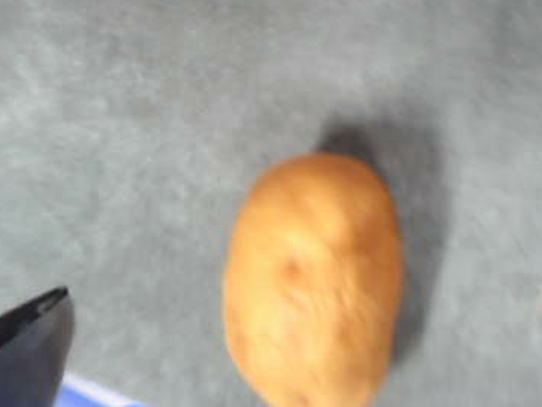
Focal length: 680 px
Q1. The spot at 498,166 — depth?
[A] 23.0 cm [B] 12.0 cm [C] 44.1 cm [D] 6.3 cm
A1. A

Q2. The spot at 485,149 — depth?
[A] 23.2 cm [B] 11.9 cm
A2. A

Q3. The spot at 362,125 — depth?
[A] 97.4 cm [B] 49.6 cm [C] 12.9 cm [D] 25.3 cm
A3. D

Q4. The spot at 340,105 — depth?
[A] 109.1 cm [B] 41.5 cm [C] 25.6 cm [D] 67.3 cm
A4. C

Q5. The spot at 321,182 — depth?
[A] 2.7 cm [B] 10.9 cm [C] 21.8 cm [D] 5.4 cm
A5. C

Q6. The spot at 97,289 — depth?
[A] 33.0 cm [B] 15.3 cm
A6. A

